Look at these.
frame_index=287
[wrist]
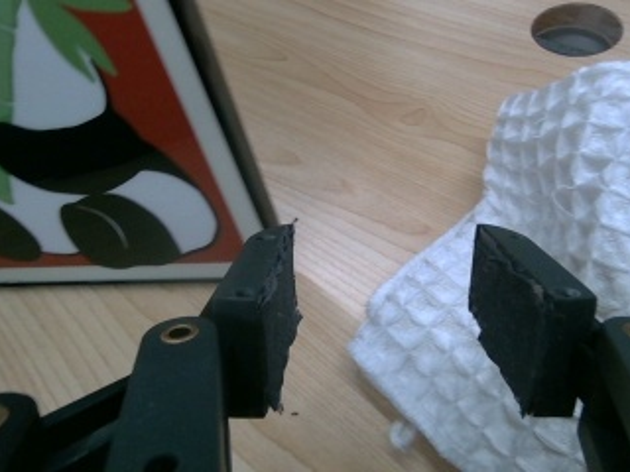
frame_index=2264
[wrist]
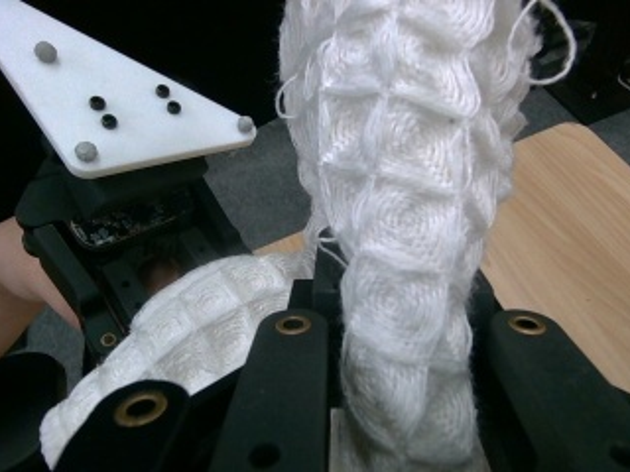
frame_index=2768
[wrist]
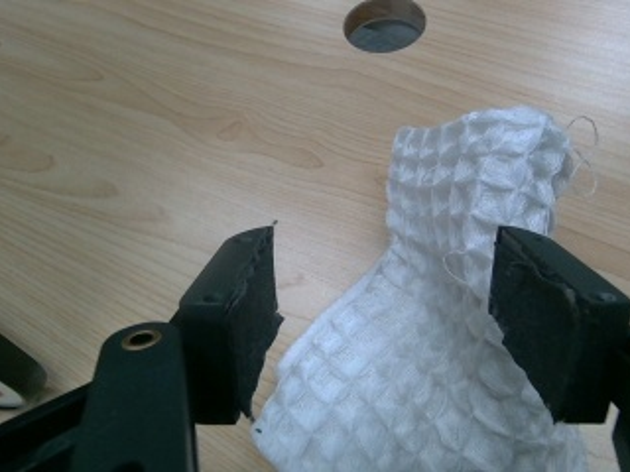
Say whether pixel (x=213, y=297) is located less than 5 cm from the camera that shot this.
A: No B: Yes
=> A
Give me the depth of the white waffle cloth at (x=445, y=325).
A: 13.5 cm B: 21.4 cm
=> A
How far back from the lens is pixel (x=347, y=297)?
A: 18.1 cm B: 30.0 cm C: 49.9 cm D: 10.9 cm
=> A
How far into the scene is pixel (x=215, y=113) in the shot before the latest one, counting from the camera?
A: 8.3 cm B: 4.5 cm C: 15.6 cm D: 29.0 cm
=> C
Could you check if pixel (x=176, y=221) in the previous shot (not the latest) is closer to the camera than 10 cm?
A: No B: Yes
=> A
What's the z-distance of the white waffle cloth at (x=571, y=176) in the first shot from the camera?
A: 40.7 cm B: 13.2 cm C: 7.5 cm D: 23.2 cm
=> B
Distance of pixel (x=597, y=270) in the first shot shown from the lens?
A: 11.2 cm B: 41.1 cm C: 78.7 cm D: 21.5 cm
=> A
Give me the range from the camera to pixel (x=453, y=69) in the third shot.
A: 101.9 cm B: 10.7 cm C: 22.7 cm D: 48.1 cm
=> C
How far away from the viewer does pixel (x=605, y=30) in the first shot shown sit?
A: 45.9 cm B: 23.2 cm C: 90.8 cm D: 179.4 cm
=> B
